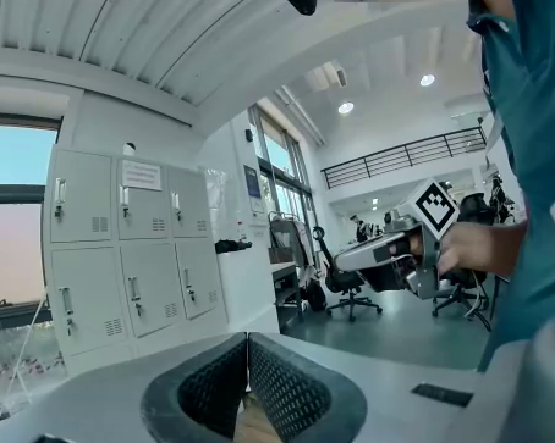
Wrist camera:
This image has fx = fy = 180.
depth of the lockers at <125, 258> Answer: 26.7 in
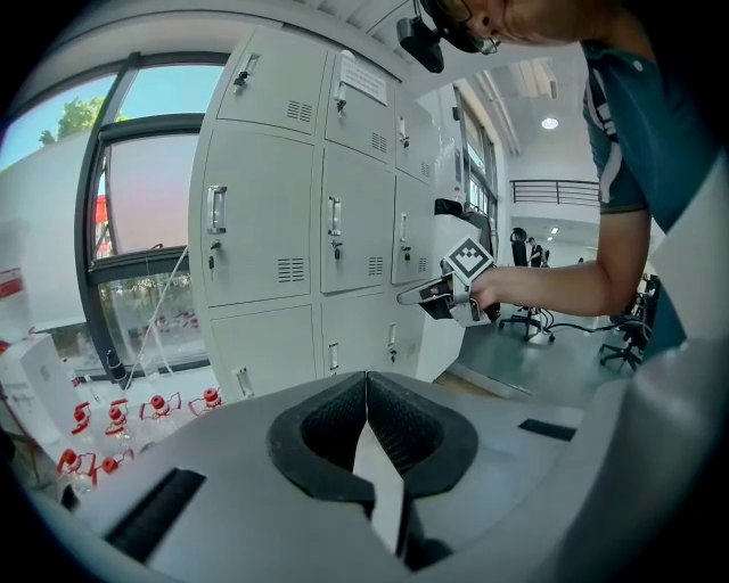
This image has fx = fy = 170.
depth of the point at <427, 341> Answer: 38.6 in
